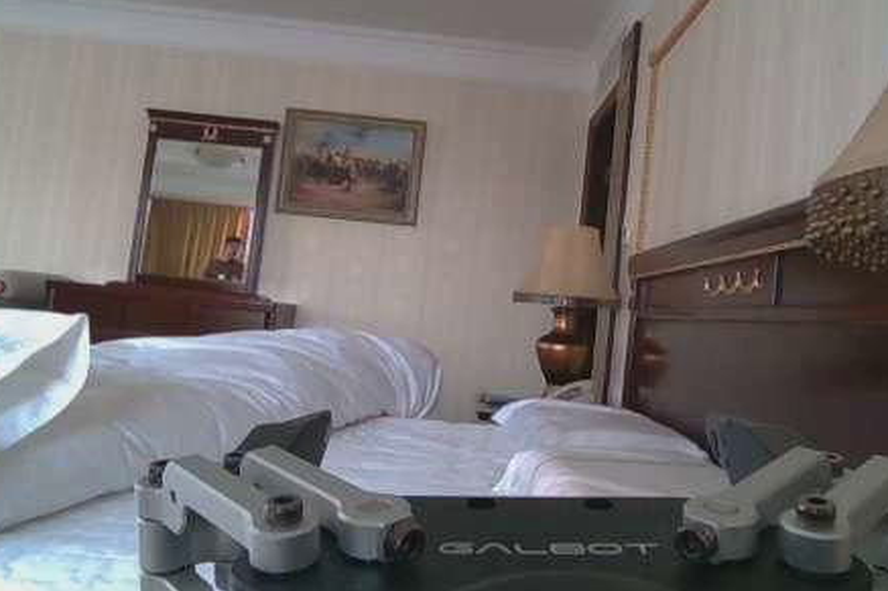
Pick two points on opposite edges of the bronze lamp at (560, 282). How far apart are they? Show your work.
True size ≈ 55.5 cm
Opposite edges: (546, 234), (588, 370)
Size in the image = √((588 − 546)² + (370 − 234)²) = 142 px
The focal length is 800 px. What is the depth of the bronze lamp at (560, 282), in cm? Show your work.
Distance from the camera = focal length × true size ÷ size in the image = 800 × 55.5 ÷ 142 = 312.7 cm
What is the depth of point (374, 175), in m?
4.387
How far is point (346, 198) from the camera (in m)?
4.371
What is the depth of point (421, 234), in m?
4.371
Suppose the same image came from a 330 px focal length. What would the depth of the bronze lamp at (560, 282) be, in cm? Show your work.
Distance from the camera = focal length × true size ÷ size in the image = 330 × 55.5 ÷ 142 = 129.0 cm
